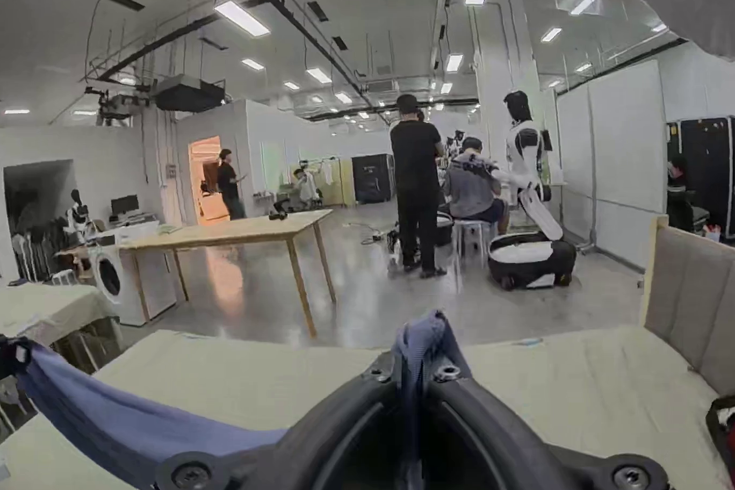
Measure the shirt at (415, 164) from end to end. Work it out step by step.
Physical span: about 69.6 cm
Opposite edges: (415, 120), (415, 196)
Apparent span = 196 - 120 = 76 px
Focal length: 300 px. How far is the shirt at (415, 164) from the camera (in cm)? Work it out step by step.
Depth = focal length * physical span / apparent span = 300 * 69.6 / 76 = 274.7 cm
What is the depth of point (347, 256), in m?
3.811
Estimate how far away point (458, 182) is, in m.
2.843
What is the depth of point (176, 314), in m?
2.180
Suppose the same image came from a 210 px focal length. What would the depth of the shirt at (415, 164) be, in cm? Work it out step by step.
Depth = focal length * physical span / apparent span = 210 * 69.6 / 76 = 192.3 cm
